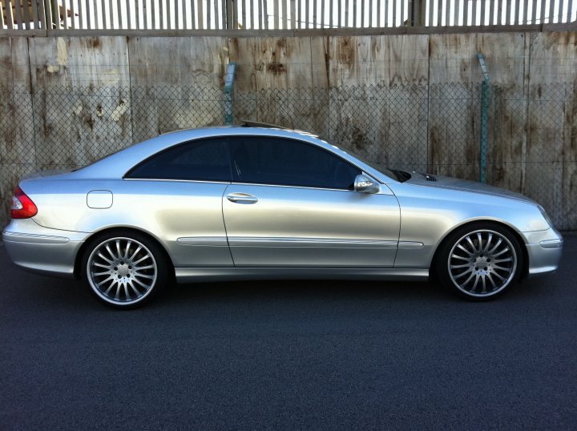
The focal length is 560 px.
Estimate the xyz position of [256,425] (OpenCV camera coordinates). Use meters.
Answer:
(-0.17, 1.13, 3.00)

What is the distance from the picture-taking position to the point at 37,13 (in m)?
7.79

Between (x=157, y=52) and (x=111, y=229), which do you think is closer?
(x=111, y=229)

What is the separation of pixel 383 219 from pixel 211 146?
162 centimetres

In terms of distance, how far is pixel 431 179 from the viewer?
5359 mm

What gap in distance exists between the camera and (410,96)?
25.5 feet

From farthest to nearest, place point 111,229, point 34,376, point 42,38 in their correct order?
point 42,38 → point 111,229 → point 34,376

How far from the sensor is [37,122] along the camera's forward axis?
304 inches

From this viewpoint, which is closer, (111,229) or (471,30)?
(111,229)

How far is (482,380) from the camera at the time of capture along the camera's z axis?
11.4ft

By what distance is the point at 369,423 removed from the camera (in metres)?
3.02

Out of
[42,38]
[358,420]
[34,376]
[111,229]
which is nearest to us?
[358,420]

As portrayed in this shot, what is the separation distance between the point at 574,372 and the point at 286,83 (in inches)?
213

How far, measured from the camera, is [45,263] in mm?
4715

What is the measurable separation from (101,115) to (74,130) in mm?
433

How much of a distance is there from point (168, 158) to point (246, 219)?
2.88ft

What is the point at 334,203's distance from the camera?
471 cm

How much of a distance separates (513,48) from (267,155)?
4690mm

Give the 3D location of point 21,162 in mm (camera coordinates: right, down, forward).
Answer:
(-3712, -740, 7781)

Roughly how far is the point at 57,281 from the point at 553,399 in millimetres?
4643

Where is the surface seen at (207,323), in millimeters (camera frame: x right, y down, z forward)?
(-649, 869, 4516)

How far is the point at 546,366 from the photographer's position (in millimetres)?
3648
